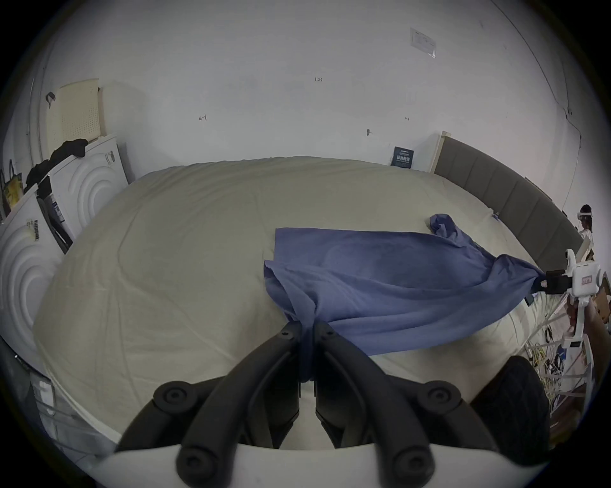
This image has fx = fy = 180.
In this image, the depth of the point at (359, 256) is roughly 30.7 centimetres.
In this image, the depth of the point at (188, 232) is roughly 39.3 centimetres.
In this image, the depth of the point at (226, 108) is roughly 73.9 centimetres.
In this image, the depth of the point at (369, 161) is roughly 107.0 centimetres.
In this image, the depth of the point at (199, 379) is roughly 17.6 centimetres.
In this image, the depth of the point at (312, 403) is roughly 17.1 centimetres.
